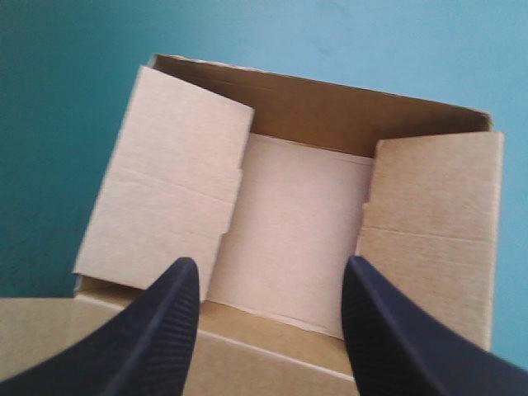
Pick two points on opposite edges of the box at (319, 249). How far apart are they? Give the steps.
Real size ≈ 27.6 cm
Edge pixels: (94, 209), (492, 280)
Size in the image = √((492 − 94)² + (280 − 209)²) = 404 px
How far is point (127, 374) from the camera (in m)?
0.066
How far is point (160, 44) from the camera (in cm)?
49.7
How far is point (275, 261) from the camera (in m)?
0.401
